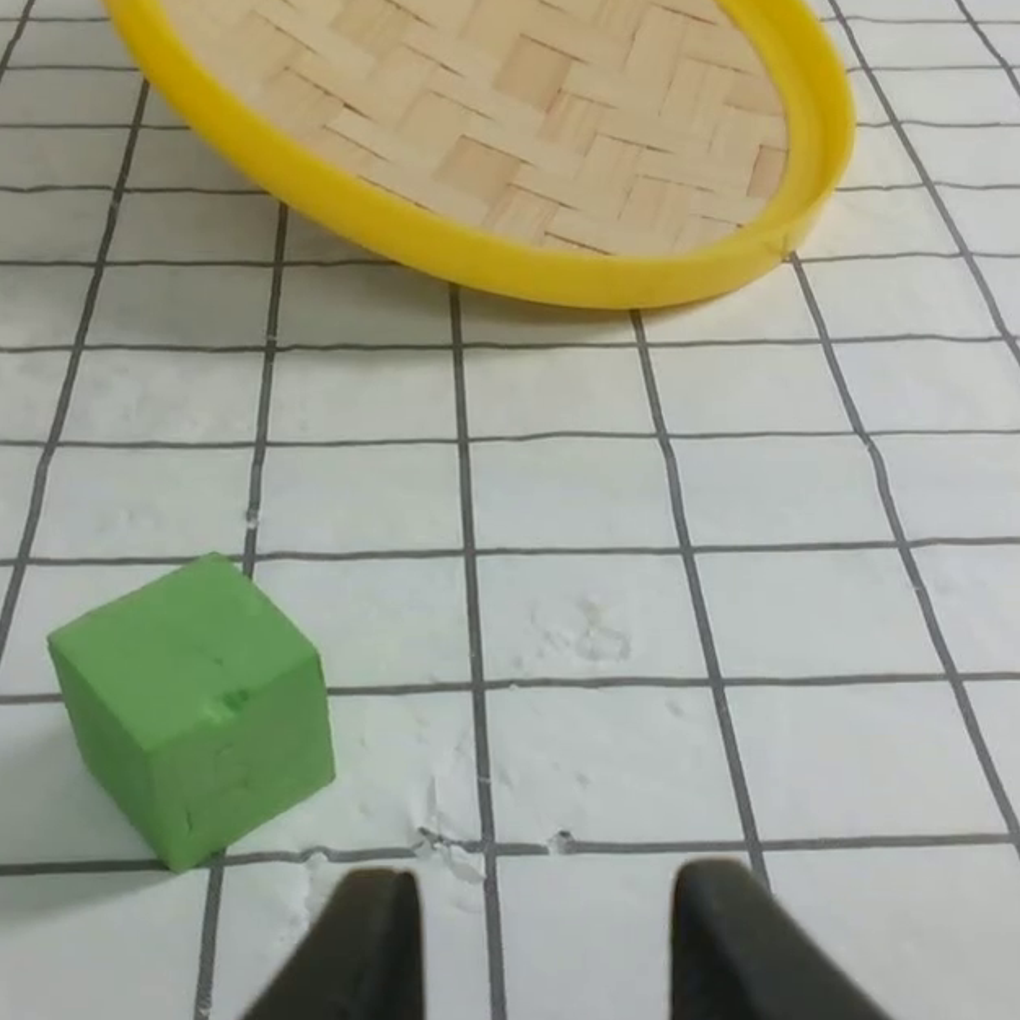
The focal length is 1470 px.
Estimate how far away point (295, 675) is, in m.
0.248
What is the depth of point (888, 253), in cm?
41.1
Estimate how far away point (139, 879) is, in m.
0.257
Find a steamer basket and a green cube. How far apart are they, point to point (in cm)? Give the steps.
Steamer basket: pixel (558, 136), depth ≈ 42.3 cm
Green cube: pixel (188, 668), depth ≈ 24.5 cm
Gap across the image ≈ 16.0 cm
Depth gap = 42.3 − 24.5 = 17.8 cm
Straight-line distance = √(gap across the image² + depth gap²) = √(16.0² + 17.8²) = 23.9 cm
